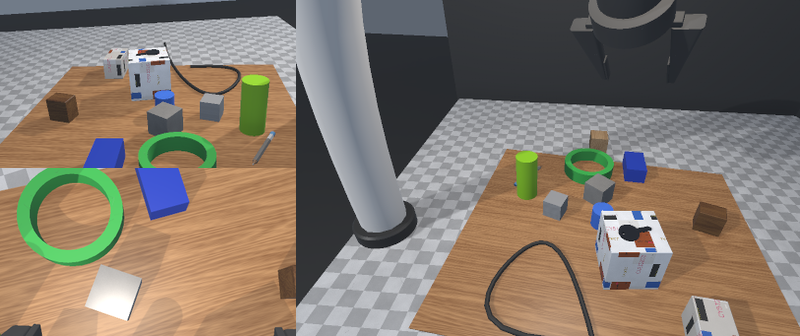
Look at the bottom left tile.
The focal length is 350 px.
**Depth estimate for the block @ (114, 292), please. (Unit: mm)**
Approximately 316 millimetres.

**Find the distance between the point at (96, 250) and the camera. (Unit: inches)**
13.3 inches.

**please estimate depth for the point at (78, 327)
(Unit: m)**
Estimated at 0.348 metres.

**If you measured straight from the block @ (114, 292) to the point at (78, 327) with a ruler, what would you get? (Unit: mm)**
My estimate is 61 millimetres.

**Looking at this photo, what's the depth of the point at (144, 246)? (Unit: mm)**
Depth: 362 millimetres.

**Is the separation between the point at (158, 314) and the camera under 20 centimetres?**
No

